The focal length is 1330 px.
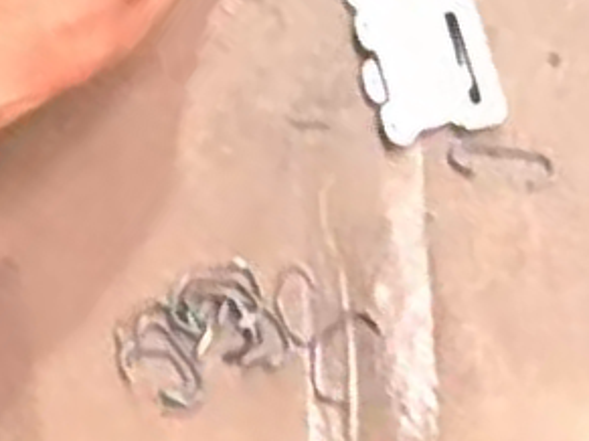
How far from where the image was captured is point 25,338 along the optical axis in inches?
18.05

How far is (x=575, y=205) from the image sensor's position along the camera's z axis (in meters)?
0.470

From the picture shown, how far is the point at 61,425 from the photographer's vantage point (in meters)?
0.450

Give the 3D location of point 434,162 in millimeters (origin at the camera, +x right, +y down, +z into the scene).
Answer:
(49, -20, 471)

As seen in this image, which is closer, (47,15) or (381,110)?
(47,15)

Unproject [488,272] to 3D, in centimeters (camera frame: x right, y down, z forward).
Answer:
(6.7, 1.8, 46.2)

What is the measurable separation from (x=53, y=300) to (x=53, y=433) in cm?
4.6

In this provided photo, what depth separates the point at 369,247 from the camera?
1.524ft

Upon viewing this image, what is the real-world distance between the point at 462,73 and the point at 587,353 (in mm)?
108

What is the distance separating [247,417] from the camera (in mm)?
449

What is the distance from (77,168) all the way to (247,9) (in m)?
0.086

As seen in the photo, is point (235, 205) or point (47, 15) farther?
point (235, 205)

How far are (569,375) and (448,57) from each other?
4.75 inches

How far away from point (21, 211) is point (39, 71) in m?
0.080

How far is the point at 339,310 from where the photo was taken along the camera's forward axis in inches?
18.07

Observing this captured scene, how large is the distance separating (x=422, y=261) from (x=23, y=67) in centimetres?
15.3

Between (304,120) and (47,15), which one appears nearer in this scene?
(47,15)

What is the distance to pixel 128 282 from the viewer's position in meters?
0.463

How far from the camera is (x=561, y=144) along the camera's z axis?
475 mm

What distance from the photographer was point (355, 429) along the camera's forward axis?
44.6cm

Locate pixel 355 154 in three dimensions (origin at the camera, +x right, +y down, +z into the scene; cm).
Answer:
(2.2, -2.3, 47.3)
